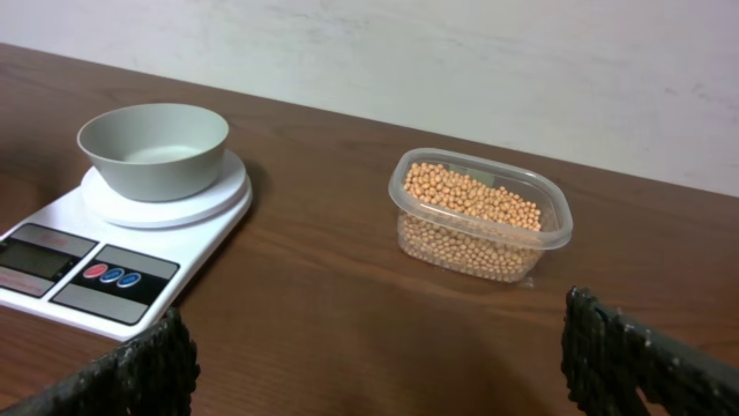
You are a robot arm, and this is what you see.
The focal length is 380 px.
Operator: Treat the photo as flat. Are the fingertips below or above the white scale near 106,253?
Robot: below
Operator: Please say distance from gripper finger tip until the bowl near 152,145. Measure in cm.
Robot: 37.1 cm
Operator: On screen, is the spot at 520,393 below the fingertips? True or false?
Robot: true
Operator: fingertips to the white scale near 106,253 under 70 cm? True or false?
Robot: true
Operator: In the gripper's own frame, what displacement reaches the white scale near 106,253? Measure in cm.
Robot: left by 20.5 cm, then down by 8.5 cm, then forward by 17.8 cm
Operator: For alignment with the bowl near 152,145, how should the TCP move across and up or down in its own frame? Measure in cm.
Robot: left by 21.9 cm, then down by 3.0 cm
